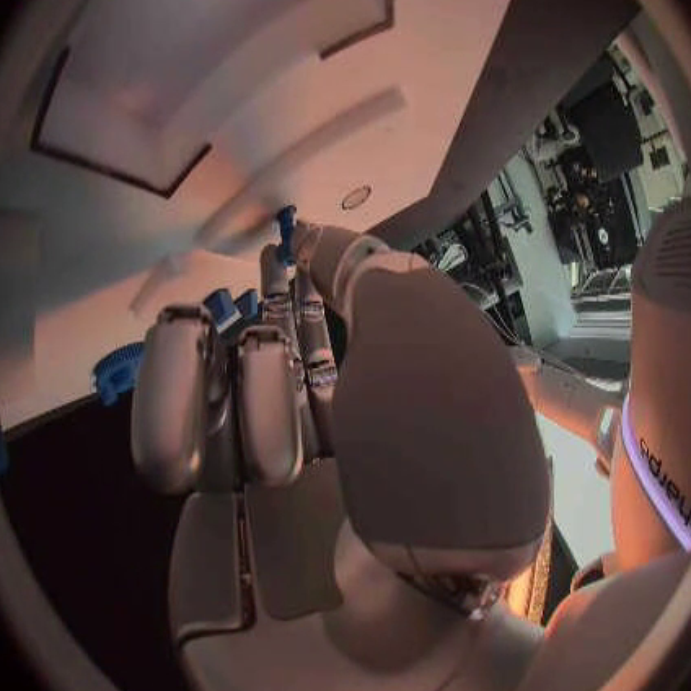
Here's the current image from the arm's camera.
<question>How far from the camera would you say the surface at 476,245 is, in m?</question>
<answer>about 0.508 m</answer>
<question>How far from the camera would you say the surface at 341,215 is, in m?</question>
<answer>about 0.155 m</answer>
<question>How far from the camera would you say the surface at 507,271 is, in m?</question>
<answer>about 0.499 m</answer>
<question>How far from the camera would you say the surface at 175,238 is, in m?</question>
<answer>about 0.081 m</answer>
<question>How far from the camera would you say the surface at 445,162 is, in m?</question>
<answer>about 0.159 m</answer>
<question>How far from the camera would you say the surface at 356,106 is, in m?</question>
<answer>about 0.069 m</answer>
